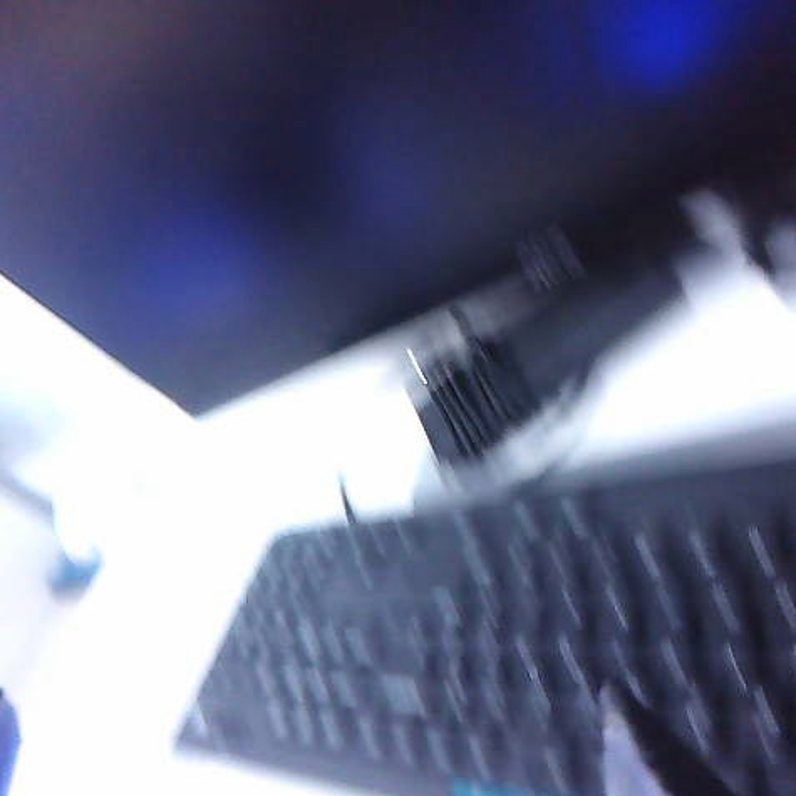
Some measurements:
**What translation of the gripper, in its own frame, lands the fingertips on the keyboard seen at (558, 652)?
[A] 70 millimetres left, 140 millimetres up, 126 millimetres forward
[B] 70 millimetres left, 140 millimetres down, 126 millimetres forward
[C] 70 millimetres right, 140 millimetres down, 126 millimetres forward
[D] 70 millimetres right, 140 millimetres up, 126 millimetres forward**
C

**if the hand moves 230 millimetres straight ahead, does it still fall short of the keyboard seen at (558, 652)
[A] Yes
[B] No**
B

